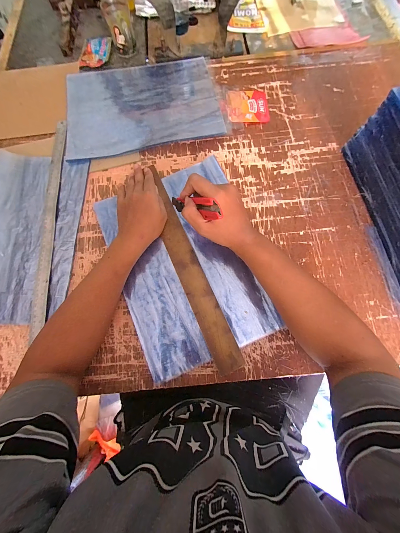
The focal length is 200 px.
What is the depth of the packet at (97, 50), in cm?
58.2
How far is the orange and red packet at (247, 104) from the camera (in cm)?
49.3
